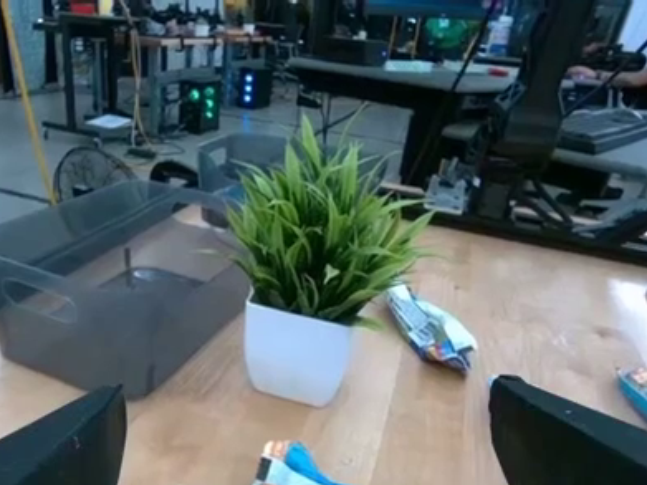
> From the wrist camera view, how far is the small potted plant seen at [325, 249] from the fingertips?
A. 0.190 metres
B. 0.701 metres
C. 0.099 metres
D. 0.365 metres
A.
